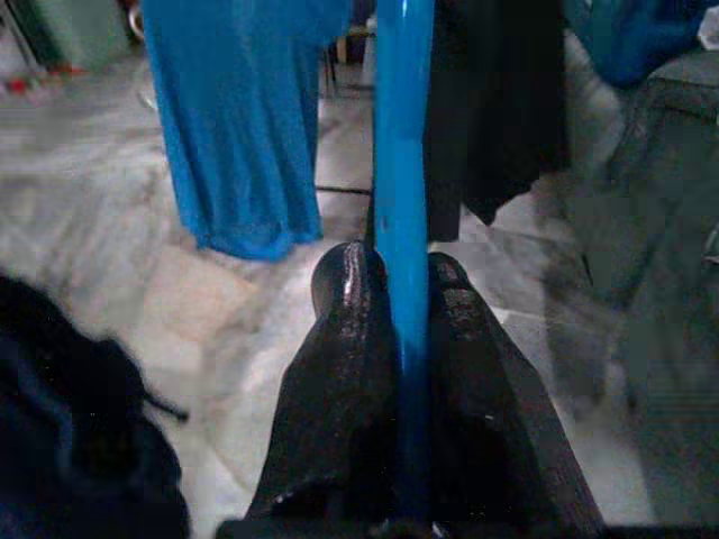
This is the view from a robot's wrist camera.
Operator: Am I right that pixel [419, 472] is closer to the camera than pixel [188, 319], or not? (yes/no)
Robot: Yes.
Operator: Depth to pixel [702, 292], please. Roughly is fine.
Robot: 673 mm.
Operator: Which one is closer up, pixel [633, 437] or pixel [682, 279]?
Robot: Pixel [682, 279].
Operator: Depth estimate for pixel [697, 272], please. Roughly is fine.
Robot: 694 mm.
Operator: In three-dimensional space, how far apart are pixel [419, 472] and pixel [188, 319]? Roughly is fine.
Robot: 1049 mm.
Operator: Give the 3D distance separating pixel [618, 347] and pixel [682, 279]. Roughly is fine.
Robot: 287 mm.
